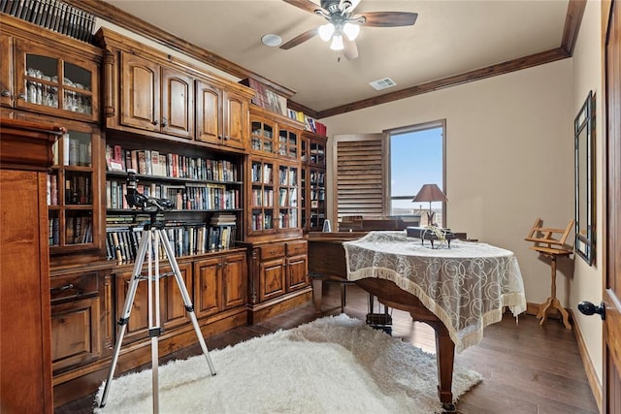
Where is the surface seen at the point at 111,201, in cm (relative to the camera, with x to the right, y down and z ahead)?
(-154, -5, 228)

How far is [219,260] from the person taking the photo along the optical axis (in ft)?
9.11

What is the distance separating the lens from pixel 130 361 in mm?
2158

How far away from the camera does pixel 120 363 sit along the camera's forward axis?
2102 millimetres

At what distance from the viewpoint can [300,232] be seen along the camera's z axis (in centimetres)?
382

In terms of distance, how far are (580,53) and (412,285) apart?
2560 mm

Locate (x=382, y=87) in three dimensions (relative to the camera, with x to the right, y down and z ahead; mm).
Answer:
(965, -1594, 3936)

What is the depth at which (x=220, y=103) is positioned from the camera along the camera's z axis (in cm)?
281

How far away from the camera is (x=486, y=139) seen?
3449mm

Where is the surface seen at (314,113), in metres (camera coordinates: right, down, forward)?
(0.07, -1.55, 4.91)

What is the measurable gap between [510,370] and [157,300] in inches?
95.4

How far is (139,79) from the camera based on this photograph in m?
2.22

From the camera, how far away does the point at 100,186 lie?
6.82 ft

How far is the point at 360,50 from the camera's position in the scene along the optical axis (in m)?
3.01

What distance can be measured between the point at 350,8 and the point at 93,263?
97.9 inches

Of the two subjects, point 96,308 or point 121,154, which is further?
point 121,154

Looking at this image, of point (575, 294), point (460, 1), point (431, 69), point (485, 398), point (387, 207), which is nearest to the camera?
point (485, 398)

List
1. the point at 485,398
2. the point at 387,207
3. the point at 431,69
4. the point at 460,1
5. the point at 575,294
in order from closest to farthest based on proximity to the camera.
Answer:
the point at 485,398
the point at 460,1
the point at 575,294
the point at 431,69
the point at 387,207

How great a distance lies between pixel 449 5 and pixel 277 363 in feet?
10.1

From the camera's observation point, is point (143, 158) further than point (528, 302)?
No

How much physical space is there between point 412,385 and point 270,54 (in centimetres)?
318

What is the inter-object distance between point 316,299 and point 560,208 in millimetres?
2685

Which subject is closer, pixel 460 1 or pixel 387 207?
pixel 460 1
